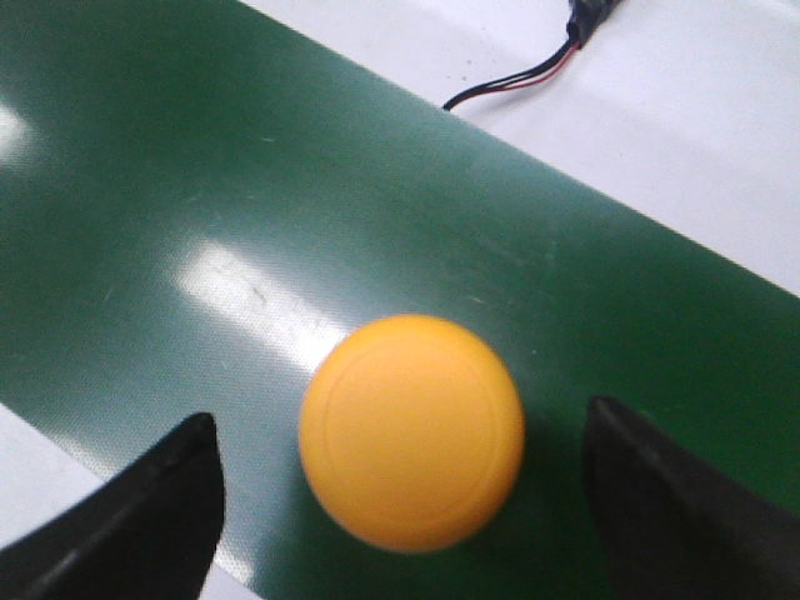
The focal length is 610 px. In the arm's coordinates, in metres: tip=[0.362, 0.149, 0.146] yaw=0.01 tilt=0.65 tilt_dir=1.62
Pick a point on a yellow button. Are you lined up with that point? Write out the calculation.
Yellow button: at (413, 421)
Spot straight below the gripper: (412, 454)
Error right in the picture ≈ 0.000 m
Error up in the picture ≈ 0.006 m
Picture right, in the arm's axes = (cos(yaw), sin(yaw)) = (cos(0.01), sin(0.01)) = (1.000, 0.010)
Picture up, in the arm's axes = (-sin(yaw), cos(yaw)) = (-0.010, 1.000)
Move = error right · picture right + error up · picture up = 0.000 · (1.000, 0.010) + 0.006 · (-0.010, 1.000) = (0.000, 0.006) m
New position = tip + move = (0.362, 0.149) + (0.000, 0.006) = (0.362, 0.155) m
Length of the move = √(0.000² + 0.006²) = 0.006 m
Lined up (within 0.02 m)? 0.006 < 0.02, so yes
